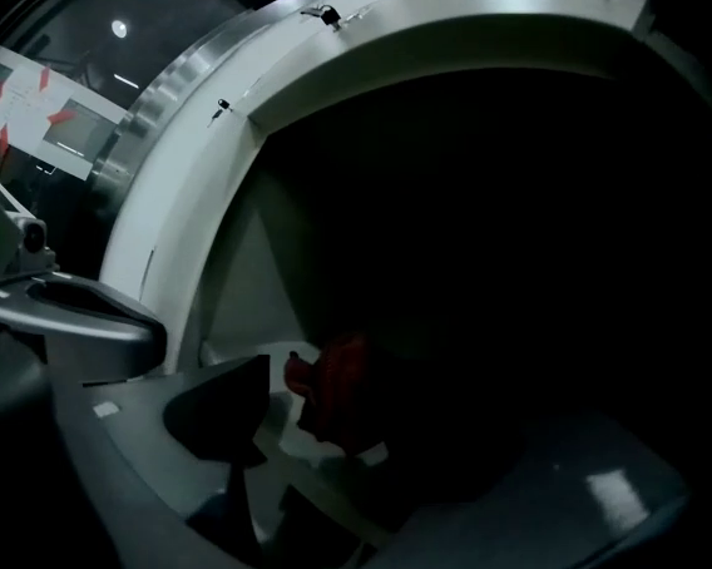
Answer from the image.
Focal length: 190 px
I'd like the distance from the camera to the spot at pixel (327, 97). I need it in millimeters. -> around 86 mm
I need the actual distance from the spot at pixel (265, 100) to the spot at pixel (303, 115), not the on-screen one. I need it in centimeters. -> around 4.4 cm
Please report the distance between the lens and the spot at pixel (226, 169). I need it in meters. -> around 0.113 m
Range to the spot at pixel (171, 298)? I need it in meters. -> around 0.102 m
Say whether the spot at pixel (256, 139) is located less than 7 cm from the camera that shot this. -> no
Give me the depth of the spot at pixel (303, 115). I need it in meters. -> around 0.102 m
